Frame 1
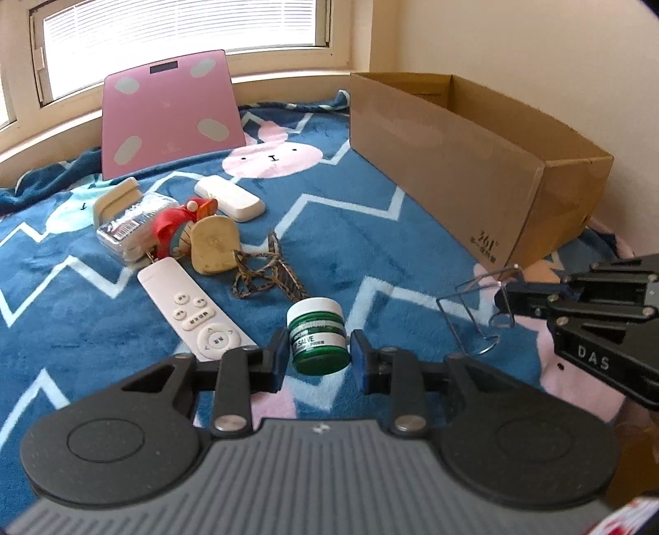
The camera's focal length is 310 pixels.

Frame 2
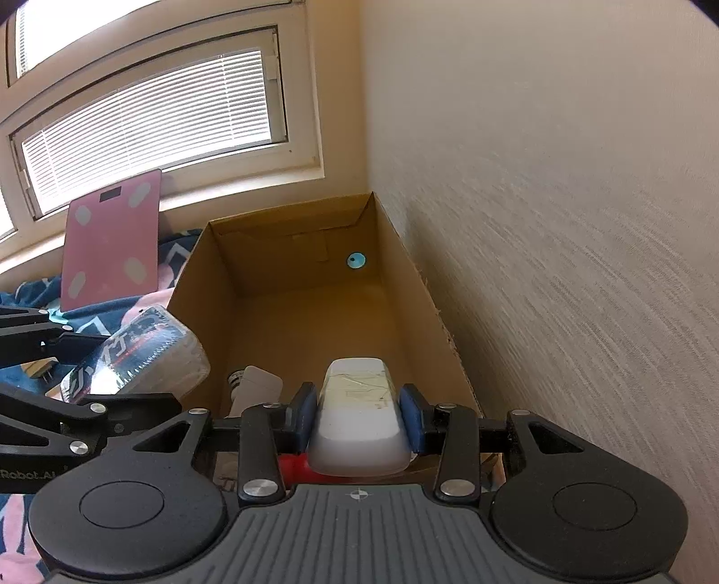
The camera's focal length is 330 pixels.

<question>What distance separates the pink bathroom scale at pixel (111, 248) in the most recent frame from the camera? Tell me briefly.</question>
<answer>About 509 mm.</answer>
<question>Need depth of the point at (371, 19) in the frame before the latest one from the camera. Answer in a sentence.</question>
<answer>I'd estimate 526 mm.</answer>
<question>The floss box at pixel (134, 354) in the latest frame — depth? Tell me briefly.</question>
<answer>Looks like 140 mm.</answer>
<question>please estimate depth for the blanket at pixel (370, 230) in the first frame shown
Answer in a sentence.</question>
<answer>The camera is 317 mm from the blanket at pixel (370, 230) in the first frame shown.</answer>
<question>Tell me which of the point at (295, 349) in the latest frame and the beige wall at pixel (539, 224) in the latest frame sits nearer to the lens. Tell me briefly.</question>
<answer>the beige wall at pixel (539, 224) in the latest frame</answer>
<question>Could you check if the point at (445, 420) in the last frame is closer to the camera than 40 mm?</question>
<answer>no</answer>
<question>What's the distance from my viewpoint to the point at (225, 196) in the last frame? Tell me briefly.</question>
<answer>Maybe 562 mm.</answer>
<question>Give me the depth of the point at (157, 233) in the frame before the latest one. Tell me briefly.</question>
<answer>Around 246 mm.</answer>
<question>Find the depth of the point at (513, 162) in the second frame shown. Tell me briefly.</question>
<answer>180 mm, roughly.</answer>
